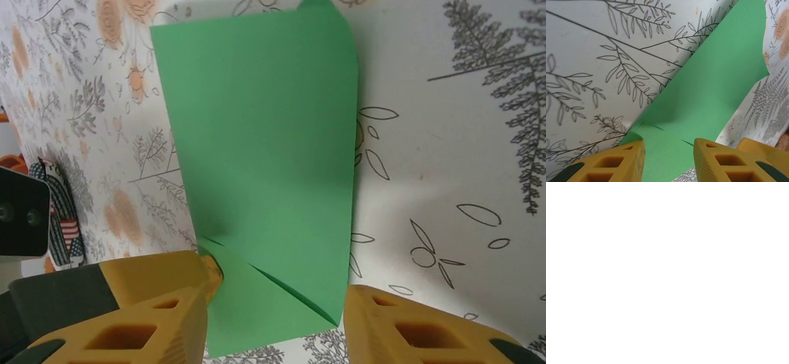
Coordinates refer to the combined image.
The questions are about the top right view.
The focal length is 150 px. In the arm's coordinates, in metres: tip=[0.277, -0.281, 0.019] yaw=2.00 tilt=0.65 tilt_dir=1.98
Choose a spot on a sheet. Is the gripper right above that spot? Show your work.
Sheet: pixel (713, 84)
Going straight down, the gripper lands at: (662, 139)
Error right in the image ≈ 0.047 m
Error up in the image ≈ 0.028 m
Image right, in the arm's axes = (cos(yaw), sin(yaw)) = (cos(2.00), sin(2.00)) = (-0.416, 0.909)
Image up, in the arm's axes = (-sin(yaw), cos(yaw)) = (-0.909, -0.416)
Move = error right × image right + error up × image up = 0.047 × (-0.416, 0.909) + 0.028 × (-0.909, -0.416) = (-0.045, 0.031) m
New position = tip + move = (0.277, -0.281) + (-0.045, 0.031) = (0.232, -0.250) m
Length of the move = √((-0.045)² + 0.031²) = 0.055 m
Lined up (within 0.02 m)? 0.055 ≥ 0.02, so no
